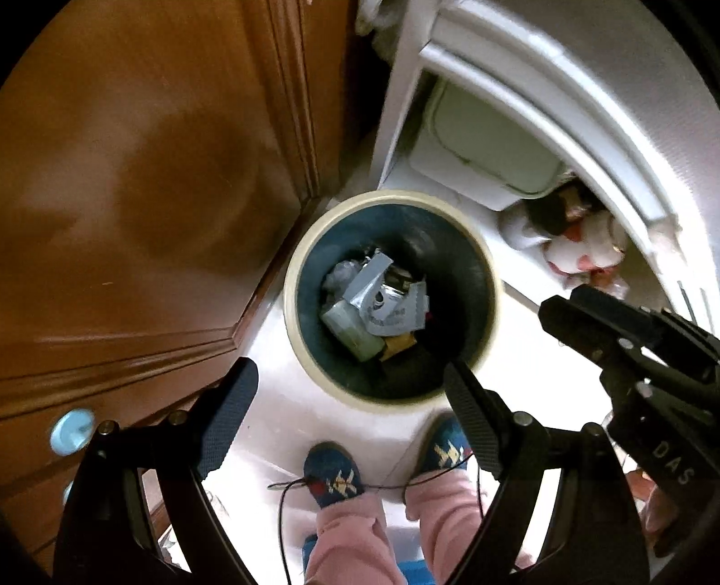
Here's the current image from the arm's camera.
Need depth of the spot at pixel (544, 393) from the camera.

Its depth is about 53.8 cm.

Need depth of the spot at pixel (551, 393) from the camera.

Its depth is about 54.0 cm.

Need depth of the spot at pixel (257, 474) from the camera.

Its depth is about 48.7 cm.

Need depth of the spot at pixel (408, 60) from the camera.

Its depth is about 13.9 cm.

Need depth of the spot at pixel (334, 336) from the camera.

Its depth is about 45.7 cm.

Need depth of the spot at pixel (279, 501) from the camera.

Its depth is about 48.1 cm.

